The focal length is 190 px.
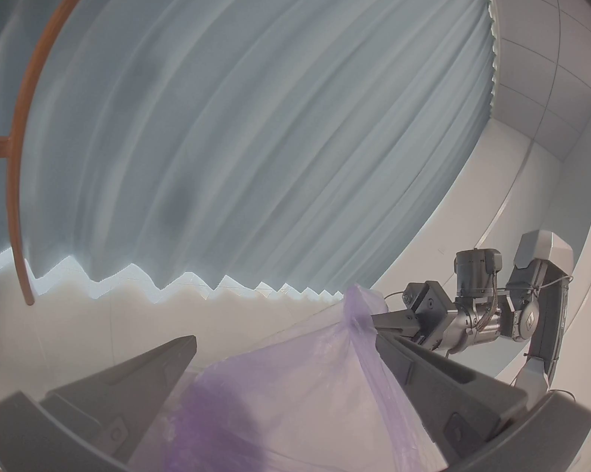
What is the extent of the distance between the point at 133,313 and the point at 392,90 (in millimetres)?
1122

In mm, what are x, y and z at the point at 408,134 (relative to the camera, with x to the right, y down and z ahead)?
(528, -468, 769)

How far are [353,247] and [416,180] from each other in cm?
57.3

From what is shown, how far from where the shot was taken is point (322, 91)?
0.495 meters

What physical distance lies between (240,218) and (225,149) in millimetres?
245

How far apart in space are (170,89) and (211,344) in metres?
0.656

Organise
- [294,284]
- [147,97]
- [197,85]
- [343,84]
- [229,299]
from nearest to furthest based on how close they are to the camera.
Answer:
[147,97] < [197,85] < [343,84] < [229,299] < [294,284]

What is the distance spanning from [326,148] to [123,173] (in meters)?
0.585

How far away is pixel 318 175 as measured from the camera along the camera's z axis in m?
0.671

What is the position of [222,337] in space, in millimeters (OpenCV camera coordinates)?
(-237, 336, 560)

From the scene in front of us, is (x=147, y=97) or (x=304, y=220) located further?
(x=304, y=220)

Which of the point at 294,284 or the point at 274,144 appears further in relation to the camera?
the point at 294,284

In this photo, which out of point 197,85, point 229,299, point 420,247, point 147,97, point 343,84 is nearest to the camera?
point 147,97

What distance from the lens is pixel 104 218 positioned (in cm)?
30.6

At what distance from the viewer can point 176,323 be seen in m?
0.491

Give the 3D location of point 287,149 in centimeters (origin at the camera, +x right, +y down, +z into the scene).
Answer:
(-2.1, -25.5, 54.2)

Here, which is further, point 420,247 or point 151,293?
point 420,247

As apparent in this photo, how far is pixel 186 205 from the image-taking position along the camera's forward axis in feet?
1.404

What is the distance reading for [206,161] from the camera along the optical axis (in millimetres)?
392

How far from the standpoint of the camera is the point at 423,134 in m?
0.831

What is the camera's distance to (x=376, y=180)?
0.855m

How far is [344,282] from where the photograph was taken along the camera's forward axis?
1369 mm

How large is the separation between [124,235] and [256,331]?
1.822 feet
